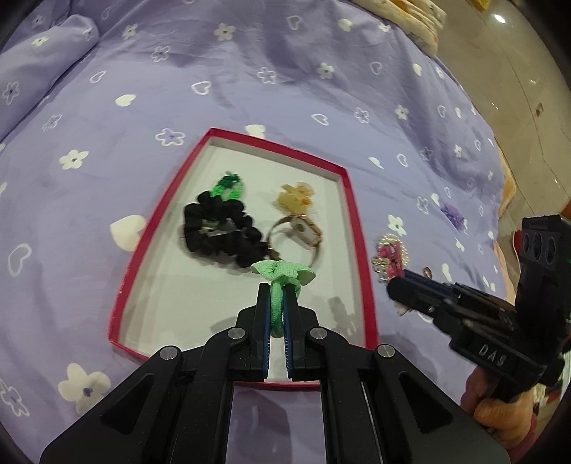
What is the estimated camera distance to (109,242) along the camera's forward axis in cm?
16.1

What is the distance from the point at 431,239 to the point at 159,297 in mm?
441

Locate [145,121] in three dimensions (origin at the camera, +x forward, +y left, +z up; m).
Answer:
(0.255, 0.193, 0.170)

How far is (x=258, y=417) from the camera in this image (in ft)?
0.378

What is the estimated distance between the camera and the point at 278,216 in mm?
255

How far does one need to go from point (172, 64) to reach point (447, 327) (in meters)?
0.555

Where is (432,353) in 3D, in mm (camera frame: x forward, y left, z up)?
(197, -201, -152)

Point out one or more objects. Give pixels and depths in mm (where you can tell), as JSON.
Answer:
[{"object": "shallow red box", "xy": [357, 228], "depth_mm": 250}, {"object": "light green hair tie", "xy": [282, 273]}, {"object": "black scrunchie", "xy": [218, 228], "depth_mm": 206}, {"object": "bed", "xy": [250, 71], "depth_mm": 353}, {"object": "bright green hair tie", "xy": [230, 186]}, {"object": "gold-toned wristwatch", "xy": [303, 232], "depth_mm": 235}]

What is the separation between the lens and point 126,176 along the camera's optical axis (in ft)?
0.664

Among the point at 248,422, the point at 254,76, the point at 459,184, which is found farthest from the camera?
the point at 459,184

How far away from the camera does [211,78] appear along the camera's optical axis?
0.329 metres

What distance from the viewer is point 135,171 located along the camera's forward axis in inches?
8.31

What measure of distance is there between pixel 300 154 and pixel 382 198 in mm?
166

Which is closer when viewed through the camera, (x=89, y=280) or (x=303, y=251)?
(x=89, y=280)

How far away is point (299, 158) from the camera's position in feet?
1.016

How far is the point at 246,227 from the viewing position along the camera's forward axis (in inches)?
8.24

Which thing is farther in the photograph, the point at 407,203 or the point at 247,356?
the point at 407,203

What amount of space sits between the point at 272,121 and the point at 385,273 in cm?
31.0
